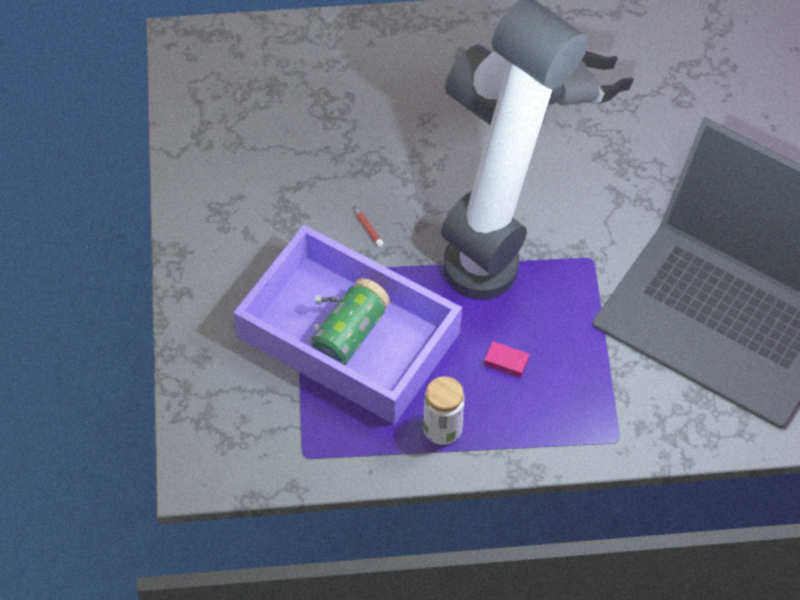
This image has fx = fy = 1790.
[INFO] Distance (the jar at (443, 410), the block at (506, 359)): 0.7 feet
[INFO] the spot at (621, 296)–the laptop at (722, 277) distance: 0.6 feet
[INFO] depth to the jar at (443, 410): 8.8 feet
[INFO] the laptop at (722, 277) distance from viewpoint: 9.6 feet
[INFO] farther from lens, the block at (506, 359) or the spot at (132, 234): The spot at (132, 234)
